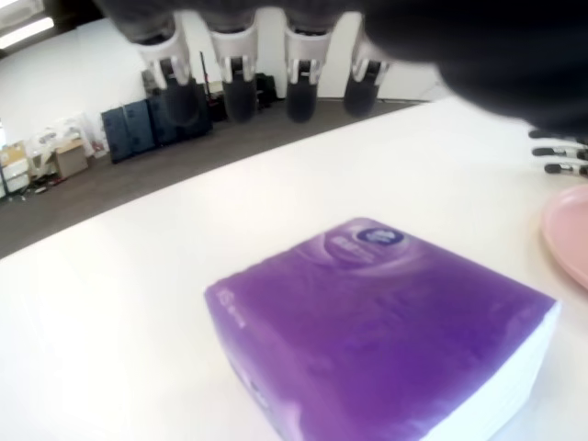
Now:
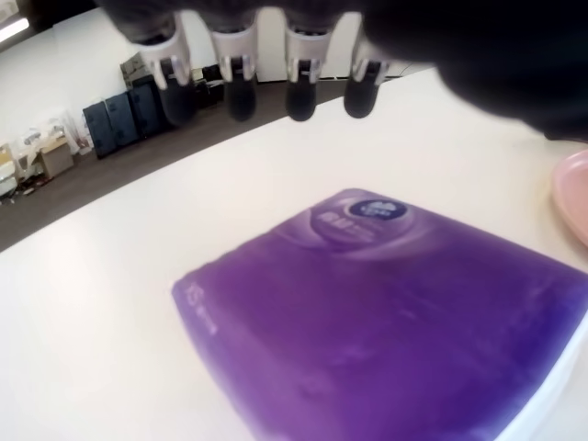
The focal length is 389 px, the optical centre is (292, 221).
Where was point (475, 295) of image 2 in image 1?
[449, 308]
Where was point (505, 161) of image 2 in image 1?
[505, 194]
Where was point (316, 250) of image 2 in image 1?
[327, 267]
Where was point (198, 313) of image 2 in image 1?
[229, 311]
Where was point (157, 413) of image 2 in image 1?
[178, 401]
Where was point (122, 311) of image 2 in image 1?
[146, 312]
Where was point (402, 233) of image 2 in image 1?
[398, 257]
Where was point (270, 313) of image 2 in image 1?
[289, 313]
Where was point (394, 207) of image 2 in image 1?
[393, 235]
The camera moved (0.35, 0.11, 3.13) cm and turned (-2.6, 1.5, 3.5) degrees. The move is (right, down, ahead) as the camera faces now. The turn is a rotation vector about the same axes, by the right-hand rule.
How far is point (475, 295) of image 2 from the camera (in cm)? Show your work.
Match in image 1: (449, 308)
Lens distortion: too large to triangulate
Estimated depth ≈ 9.2 cm
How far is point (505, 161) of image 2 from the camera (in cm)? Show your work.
Match in image 1: (505, 194)
Lens distortion: too large to triangulate
Estimated depth ≈ 32.0 cm
